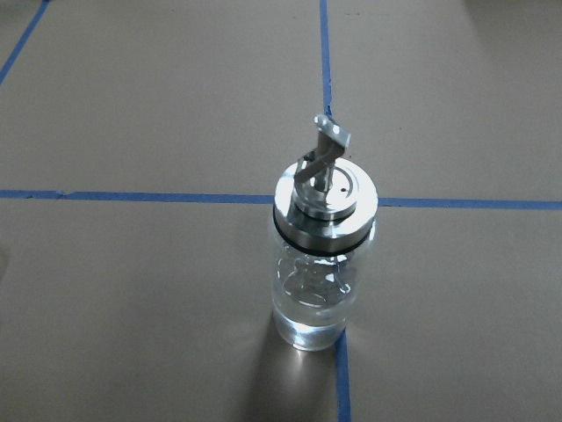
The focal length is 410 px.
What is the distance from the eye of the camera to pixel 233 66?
1.673 feet

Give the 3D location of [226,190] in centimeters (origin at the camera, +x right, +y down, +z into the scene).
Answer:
(-5.6, -1.9, 40.5)

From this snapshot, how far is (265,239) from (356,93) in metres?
0.226

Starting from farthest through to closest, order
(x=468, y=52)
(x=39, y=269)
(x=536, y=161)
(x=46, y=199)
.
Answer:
(x=468, y=52) > (x=536, y=161) > (x=46, y=199) > (x=39, y=269)

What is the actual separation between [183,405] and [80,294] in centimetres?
13.0

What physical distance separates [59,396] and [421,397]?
0.879ft

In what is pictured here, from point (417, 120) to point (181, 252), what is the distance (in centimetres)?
29.9

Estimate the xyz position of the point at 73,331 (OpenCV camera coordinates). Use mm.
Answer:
(-167, 97, 325)

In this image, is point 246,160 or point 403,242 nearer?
point 403,242

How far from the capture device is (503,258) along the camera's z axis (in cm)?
36.7

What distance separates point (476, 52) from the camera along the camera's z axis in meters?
0.534

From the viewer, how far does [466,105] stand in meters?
0.478

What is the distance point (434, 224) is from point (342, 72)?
9.12 inches

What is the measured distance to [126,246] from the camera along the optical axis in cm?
36.8

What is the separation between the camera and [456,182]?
414mm

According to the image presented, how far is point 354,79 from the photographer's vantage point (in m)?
0.500

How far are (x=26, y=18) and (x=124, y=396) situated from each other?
0.537 meters

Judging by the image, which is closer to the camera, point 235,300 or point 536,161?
point 235,300

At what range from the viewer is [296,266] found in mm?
219

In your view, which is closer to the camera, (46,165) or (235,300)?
(235,300)

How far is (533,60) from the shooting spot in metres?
0.527

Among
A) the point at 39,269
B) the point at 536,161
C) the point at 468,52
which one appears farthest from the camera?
the point at 468,52

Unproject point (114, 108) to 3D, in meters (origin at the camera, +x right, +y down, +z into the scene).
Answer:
(-0.192, -0.116, 0.466)
